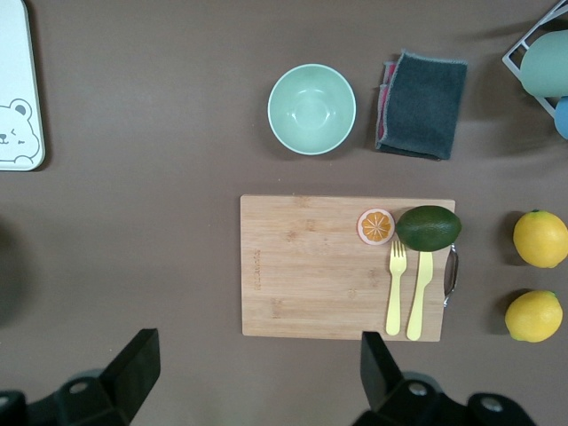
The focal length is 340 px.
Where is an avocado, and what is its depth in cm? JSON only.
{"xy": [427, 228], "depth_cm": 47.5}
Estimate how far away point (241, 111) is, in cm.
52.9
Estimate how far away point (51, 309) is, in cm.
60.6
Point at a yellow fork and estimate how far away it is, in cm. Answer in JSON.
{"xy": [394, 288], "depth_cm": 55.3}
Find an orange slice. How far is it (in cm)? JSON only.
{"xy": [376, 226], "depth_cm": 53.4}
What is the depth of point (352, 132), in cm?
52.6
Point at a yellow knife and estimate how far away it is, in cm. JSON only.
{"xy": [420, 294], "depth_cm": 55.3}
